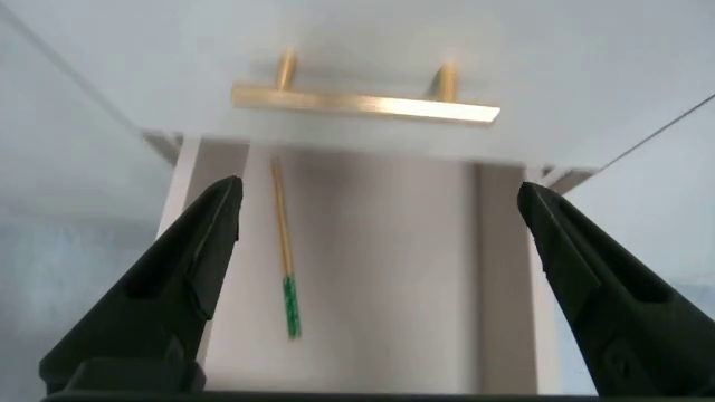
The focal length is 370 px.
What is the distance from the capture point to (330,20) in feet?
0.664

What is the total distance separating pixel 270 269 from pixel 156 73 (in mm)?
273

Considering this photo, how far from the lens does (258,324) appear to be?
441mm

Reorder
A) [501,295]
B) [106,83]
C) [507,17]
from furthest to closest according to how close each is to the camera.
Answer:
1. [501,295]
2. [106,83]
3. [507,17]

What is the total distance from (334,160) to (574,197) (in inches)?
11.92

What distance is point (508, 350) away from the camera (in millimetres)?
370

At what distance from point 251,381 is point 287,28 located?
38.2 centimetres

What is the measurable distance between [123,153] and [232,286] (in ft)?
0.634

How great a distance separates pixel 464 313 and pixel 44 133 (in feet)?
1.599

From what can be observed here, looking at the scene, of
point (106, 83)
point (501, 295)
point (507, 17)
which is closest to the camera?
point (507, 17)

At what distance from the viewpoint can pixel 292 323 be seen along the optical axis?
1.445 ft

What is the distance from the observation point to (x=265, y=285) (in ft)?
1.492

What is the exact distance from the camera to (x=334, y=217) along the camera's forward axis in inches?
19.27

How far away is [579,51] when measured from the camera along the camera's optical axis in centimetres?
21.1

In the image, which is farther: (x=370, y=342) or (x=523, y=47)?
(x=370, y=342)

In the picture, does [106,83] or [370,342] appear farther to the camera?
[370,342]

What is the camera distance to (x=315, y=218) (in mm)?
488

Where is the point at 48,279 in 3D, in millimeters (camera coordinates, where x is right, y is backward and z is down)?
(-733, -867, 190)

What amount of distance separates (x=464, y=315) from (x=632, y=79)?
0.310 m

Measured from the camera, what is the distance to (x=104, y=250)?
35.15 inches

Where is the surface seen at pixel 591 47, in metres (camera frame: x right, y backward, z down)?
(0.134, -0.207, -0.087)

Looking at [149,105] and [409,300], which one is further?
[409,300]

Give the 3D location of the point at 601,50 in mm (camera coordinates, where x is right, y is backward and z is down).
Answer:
(142, -209, -86)
